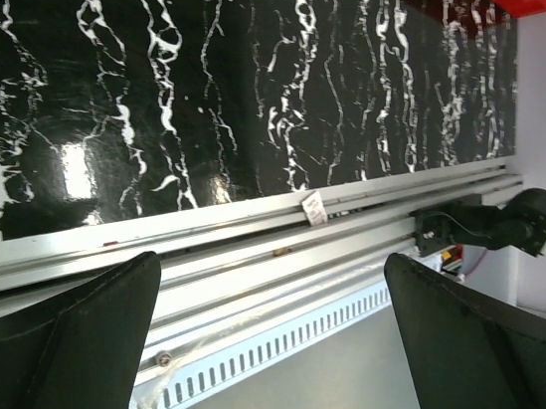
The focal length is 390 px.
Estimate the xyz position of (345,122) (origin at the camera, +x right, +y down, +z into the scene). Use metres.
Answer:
(0.083, -0.093, 0.442)

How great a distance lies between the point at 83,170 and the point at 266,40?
0.20 m

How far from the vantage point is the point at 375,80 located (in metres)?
0.47

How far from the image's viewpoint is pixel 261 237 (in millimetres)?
383

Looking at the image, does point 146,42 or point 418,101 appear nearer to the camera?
point 146,42

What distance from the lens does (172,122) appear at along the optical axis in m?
0.31

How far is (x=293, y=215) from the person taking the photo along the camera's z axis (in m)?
0.41

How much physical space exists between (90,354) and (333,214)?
377 millimetres

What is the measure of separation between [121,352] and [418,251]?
0.50 m

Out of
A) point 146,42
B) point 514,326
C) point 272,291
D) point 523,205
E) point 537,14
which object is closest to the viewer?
point 514,326

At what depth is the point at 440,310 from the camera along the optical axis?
103mm

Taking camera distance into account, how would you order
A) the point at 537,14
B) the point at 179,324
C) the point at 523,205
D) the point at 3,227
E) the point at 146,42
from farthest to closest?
the point at 537,14 → the point at 523,205 → the point at 179,324 → the point at 146,42 → the point at 3,227

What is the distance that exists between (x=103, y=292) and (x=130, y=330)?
0.94 inches

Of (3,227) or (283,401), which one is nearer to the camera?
(3,227)

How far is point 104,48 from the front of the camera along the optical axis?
27.8cm

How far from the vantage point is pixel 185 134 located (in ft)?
1.05

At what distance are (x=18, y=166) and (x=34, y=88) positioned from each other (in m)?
0.05

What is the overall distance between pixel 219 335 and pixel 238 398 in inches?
2.79

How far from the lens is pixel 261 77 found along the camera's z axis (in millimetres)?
364

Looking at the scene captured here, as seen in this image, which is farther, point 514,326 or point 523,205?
point 523,205

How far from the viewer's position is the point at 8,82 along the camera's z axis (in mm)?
244

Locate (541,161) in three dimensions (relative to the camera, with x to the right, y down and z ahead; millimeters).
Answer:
(533, -85, 753)

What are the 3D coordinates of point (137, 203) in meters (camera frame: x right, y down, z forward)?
(-0.104, -0.001, 0.299)
